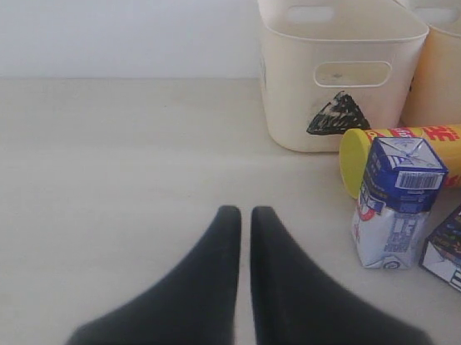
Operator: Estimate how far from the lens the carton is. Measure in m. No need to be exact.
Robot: 0.31
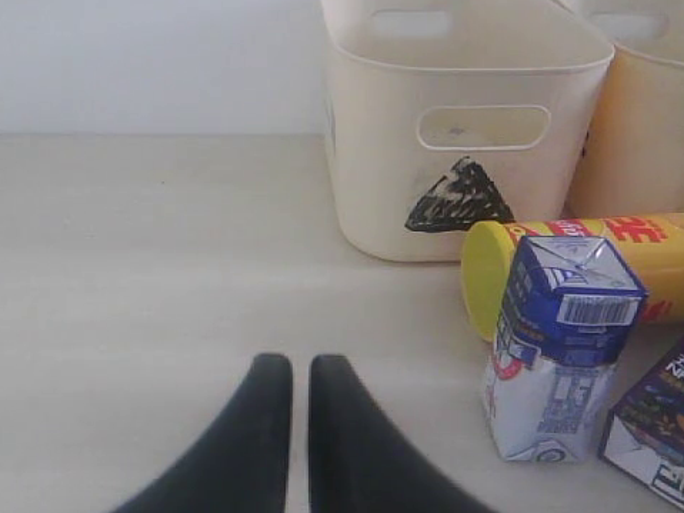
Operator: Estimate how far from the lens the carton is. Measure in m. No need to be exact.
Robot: 0.31
